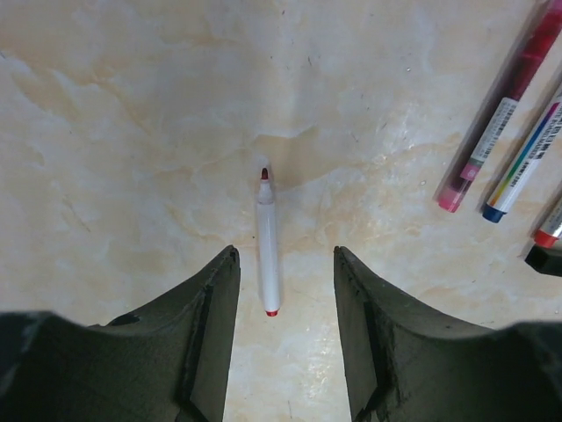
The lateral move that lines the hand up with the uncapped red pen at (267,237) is 0.4 inches left.
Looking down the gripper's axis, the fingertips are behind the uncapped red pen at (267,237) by 1.1 inches.
